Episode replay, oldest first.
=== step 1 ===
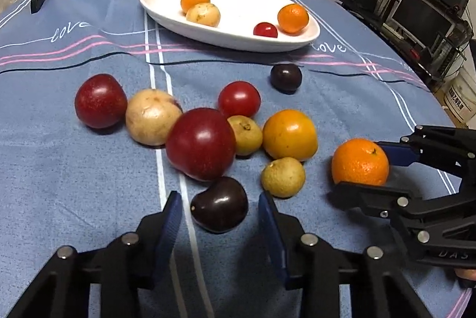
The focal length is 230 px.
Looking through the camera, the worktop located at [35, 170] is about 4.6 in away.
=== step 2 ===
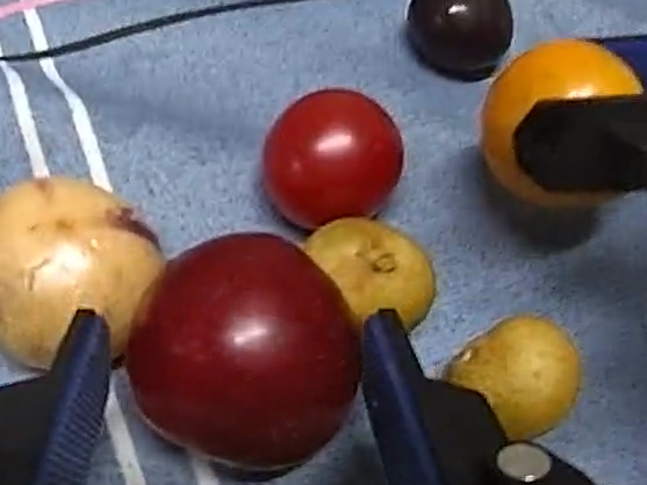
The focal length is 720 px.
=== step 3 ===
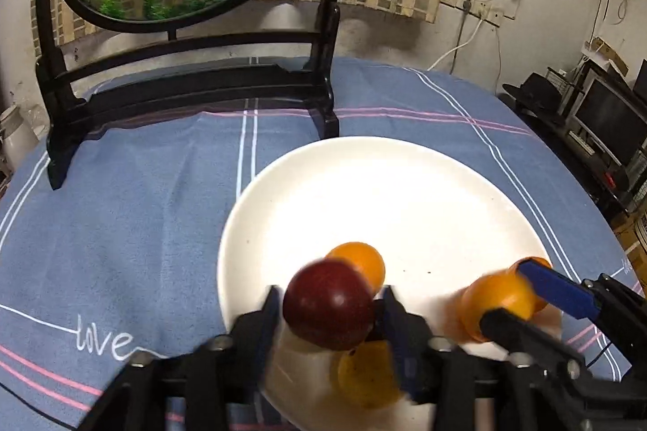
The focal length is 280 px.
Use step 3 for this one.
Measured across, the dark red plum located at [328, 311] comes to 1.6 in.
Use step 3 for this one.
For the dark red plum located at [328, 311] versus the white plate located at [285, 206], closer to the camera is the dark red plum.
